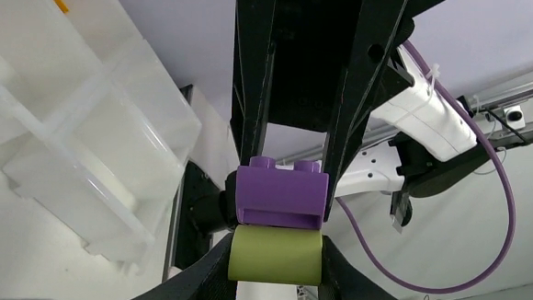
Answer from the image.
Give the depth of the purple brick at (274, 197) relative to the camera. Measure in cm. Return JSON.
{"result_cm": 12}
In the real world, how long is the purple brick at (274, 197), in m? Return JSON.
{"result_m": 0.03}
